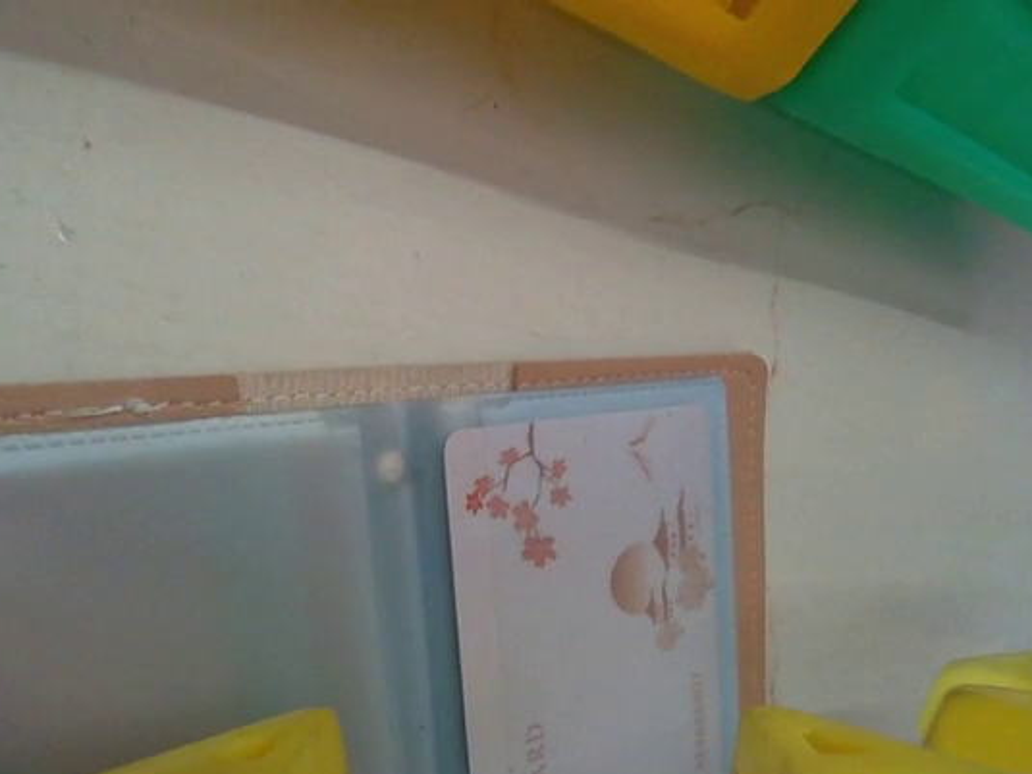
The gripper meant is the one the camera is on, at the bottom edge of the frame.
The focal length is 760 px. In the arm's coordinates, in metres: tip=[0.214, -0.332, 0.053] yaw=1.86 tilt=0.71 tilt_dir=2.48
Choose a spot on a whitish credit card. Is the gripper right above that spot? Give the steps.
Whitish credit card: at (583, 639)
Spot straight below the gripper: (436, 683)
Offset right in the image ≈ 0.029 m
Offset up in the image ≈ 0.002 m
Image right, in the arm's axes = (cos(yaw), sin(yaw)) = (cos(1.86), sin(1.86)) = (-0.285, 0.958)
Image up, in the arm's axes = (-sin(yaw), cos(yaw)) = (-0.958, -0.285)
Move = offset right × image right + offset up × image up = 0.029 × (-0.285, 0.958) + 0.002 × (-0.958, -0.285) = (-0.010, 0.027) m
Goal = tip + move = (0.214, -0.332) + (-0.010, 0.027) = (0.204, -0.305) m
Distance to move = √((-0.010)² + 0.027²) = 0.029 m
Lined up (within 0.02 m)? 0.029 ≥ 0.02, so no
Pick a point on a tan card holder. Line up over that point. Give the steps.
Tan card holder: at (747, 502)
Spot straight below the gripper: (436, 683)
Offset right in the image ≈ 0.077 m
Offset up in the image ≈ 0.022 m
Image right, in the arm's axes = (cos(yaw), sin(yaw)) = (cos(1.86), sin(1.86)) = (-0.285, 0.958)
Image up, in the arm's axes = (-sin(yaw), cos(yaw)) = (-0.958, -0.285)
Move = offset right × image right + offset up × image up = 0.077 × (-0.285, 0.958) + 0.022 × (-0.958, -0.285) = (-0.043, 0.067) m
Goal = tip + move = (0.214, -0.332) + (-0.043, 0.067) = (0.171, -0.265) m
Distance to move = √((-0.043)² + 0.067²) = 0.080 m
Lined up before the move (within 0.02 m)? 0.080 ≥ 0.02, so no
